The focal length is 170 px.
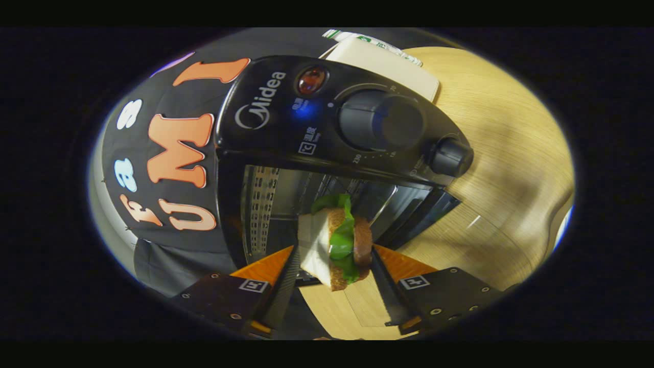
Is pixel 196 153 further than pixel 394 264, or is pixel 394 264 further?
pixel 196 153

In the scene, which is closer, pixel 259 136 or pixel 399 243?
pixel 259 136

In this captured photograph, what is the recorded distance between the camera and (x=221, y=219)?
0.091 meters

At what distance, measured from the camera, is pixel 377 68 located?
127 mm

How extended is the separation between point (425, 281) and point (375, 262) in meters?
0.049

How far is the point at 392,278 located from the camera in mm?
81

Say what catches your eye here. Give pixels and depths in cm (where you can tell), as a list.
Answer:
- toaster oven (327, 128): 6.9 cm
- pale flat box (388, 64)
- large knob (380, 121)
- red indicator lamp (311, 80): 5.5 cm
- light wooden table (506, 153)
- smaller knob (450, 156): 8.4 cm

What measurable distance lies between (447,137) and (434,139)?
14 mm

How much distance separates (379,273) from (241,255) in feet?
0.389

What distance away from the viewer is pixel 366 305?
0.738ft

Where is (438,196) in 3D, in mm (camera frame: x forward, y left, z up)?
(135, -101, -6)

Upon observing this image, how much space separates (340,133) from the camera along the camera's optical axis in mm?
72

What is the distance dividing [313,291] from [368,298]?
0.945 feet

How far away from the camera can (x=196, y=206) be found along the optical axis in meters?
0.549

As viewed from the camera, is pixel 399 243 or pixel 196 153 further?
pixel 196 153

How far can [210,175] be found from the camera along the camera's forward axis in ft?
1.648

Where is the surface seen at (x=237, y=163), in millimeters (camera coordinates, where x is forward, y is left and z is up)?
(68, 43, 14)

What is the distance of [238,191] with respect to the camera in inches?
3.22
